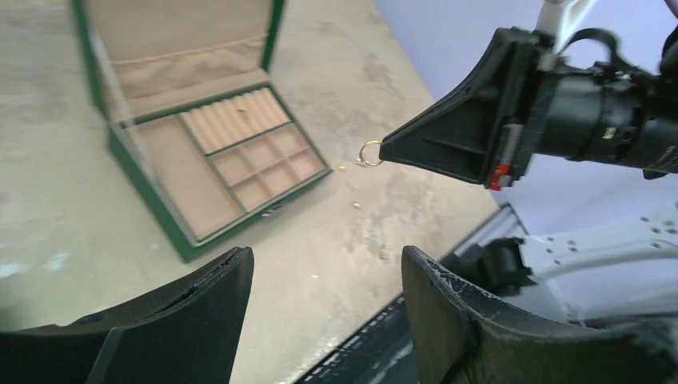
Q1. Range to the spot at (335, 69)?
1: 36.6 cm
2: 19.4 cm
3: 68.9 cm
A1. 3: 68.9 cm

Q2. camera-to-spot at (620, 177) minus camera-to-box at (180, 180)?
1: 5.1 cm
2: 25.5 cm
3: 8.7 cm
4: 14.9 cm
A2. 2: 25.5 cm

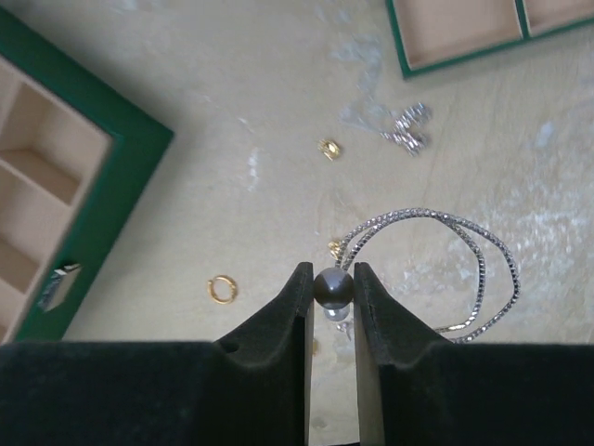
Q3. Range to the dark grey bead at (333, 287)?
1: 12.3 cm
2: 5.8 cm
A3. 1: 12.3 cm

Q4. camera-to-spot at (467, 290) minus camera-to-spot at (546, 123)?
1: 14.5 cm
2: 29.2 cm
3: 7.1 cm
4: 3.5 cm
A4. 4: 3.5 cm

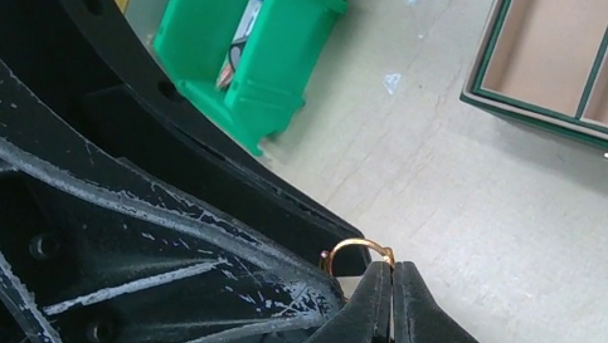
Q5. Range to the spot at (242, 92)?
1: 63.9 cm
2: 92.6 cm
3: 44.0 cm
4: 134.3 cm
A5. 3: 44.0 cm

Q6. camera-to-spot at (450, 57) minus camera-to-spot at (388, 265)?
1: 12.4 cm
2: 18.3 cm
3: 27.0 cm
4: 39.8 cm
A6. 3: 27.0 cm

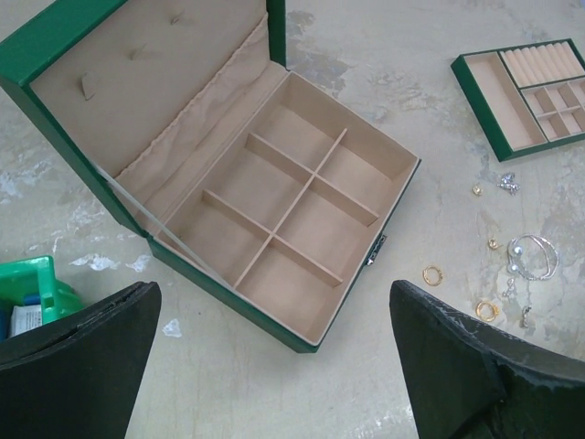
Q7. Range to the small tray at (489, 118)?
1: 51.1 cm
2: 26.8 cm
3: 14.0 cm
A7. 1: 51.1 cm

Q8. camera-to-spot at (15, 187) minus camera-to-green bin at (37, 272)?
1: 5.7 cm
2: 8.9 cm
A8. 2: 8.9 cm

